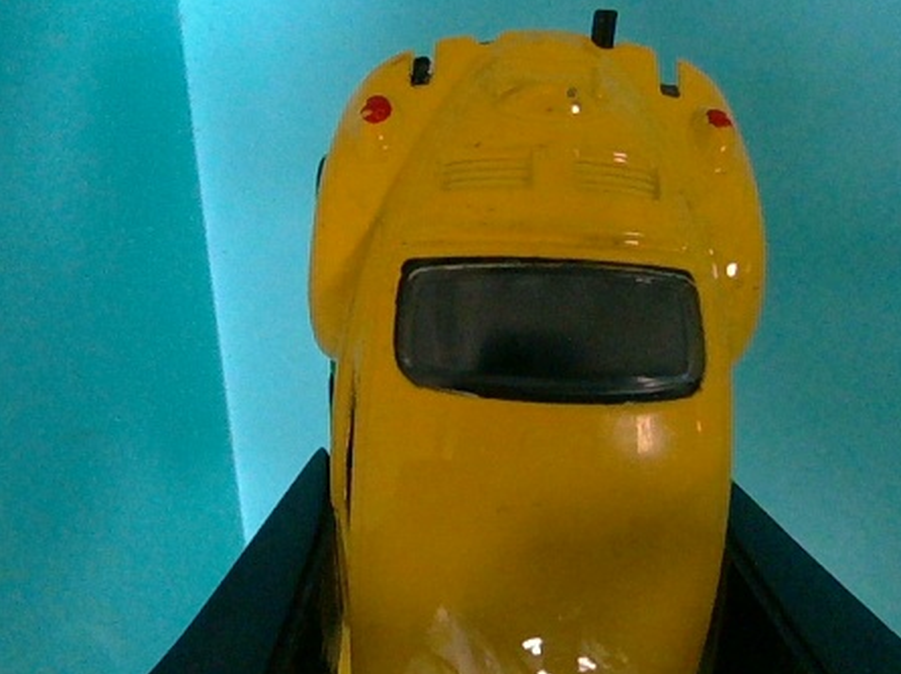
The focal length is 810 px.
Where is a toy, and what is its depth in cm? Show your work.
Location: (529, 395)
Edges: (333, 384), (729, 384)
Size in the image = 729 - 333 = 396 px
Actual size ~ 3.5 cm
Depth = focal length * actual size / size in the image = 810 * 3.5 / 396 = 7.2 cm
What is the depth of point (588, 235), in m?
0.068
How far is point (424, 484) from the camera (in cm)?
6.7
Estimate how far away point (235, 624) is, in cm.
6.6
